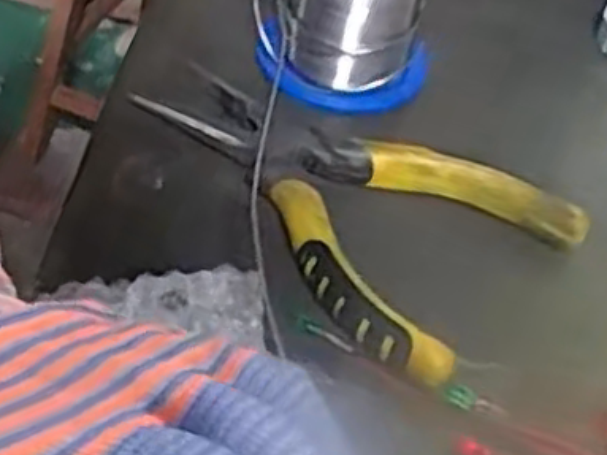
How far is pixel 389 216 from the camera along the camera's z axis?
34.9 cm

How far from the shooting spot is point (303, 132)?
1.128 feet

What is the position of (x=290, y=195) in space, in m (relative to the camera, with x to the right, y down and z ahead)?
(-0.005, -0.010, 0.323)

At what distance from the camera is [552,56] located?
42.4 centimetres

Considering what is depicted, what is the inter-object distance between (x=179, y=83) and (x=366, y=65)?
0.070m

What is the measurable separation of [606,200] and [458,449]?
13.3 centimetres

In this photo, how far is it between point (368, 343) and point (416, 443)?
3.3 cm

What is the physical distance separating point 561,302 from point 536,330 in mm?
18

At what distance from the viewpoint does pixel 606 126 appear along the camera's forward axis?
0.390 m

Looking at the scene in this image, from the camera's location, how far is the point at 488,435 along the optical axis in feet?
0.920

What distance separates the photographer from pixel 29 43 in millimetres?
1693

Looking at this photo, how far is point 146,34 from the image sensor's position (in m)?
0.398

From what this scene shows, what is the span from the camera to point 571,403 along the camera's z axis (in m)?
0.296

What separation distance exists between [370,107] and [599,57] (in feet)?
0.357

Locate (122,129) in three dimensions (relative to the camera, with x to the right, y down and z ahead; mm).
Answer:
(-65, -35, 353)

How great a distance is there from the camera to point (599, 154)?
0.381 m

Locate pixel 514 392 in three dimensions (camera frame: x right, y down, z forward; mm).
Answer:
(61, 48, 298)
